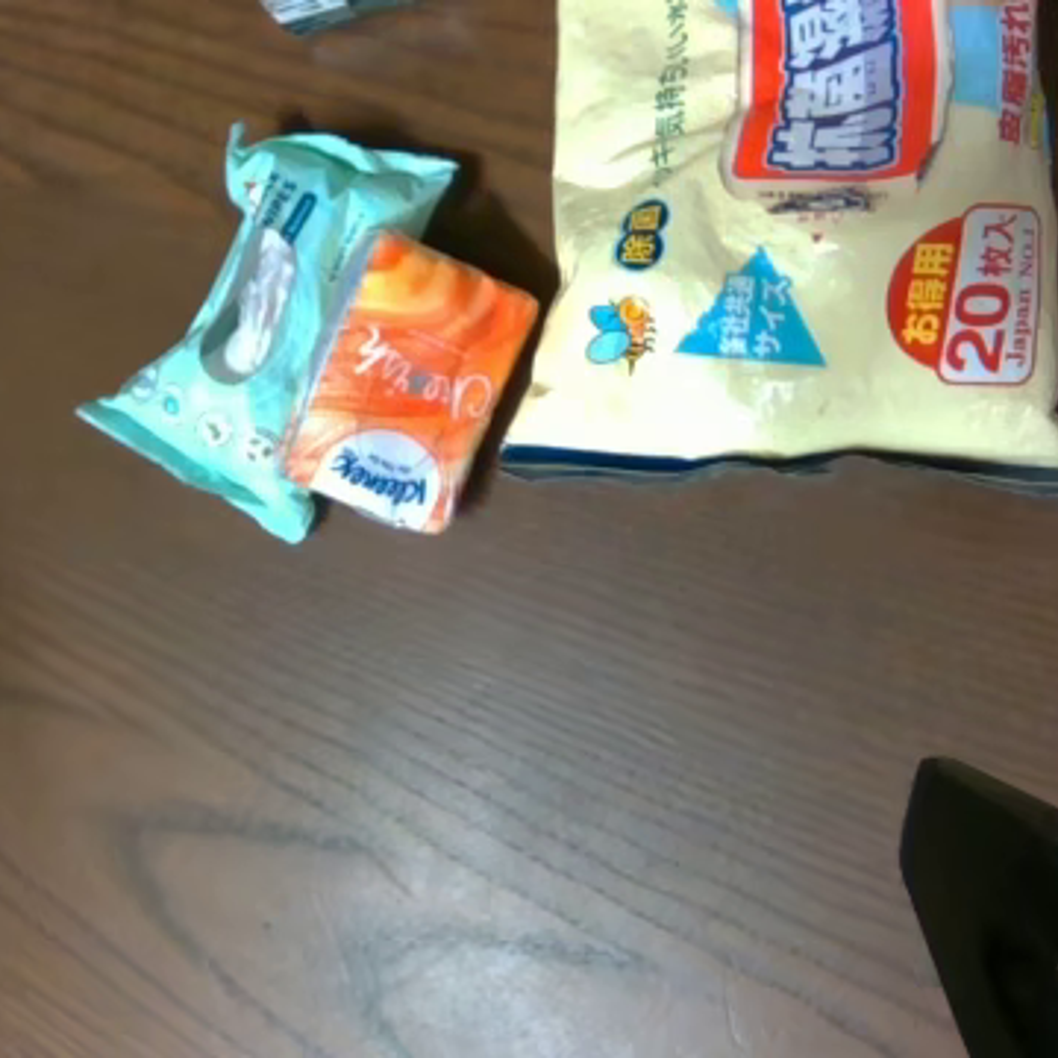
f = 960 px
Suppose a tracker confused the two and placed the small orange packet near [433, 327] at the crinkled turquoise plastic packet near [204, 412]'s location. In the image, is its error toward the right or left?
left
If a tracker's offset is estimated x minus true x (rightward positive), and it put the estimate on the crinkled turquoise plastic packet near [204, 412] when the truth was the small orange packet near [433, 327], is the offset positive or negative?
negative
